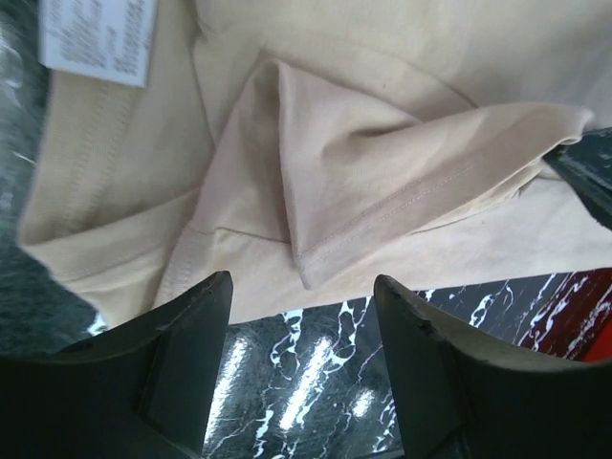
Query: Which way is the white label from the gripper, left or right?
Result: Left
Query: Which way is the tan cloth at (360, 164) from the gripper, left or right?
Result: Right
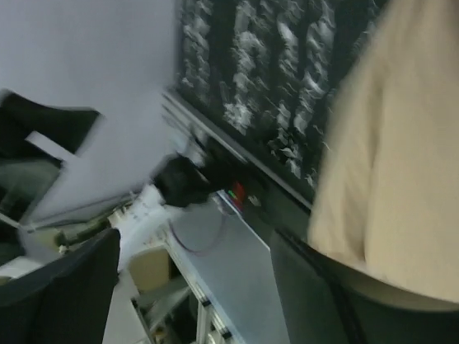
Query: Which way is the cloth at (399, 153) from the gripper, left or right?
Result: Right
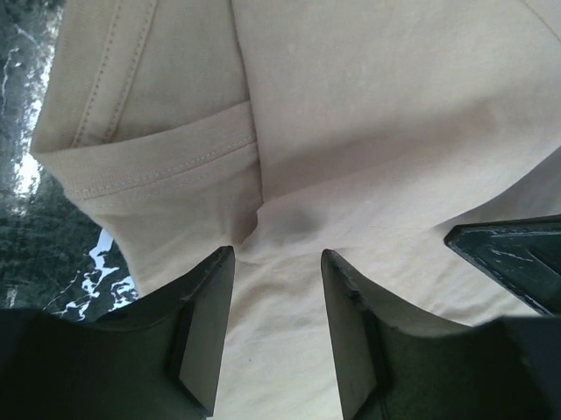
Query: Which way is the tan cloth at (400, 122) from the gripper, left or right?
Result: Right
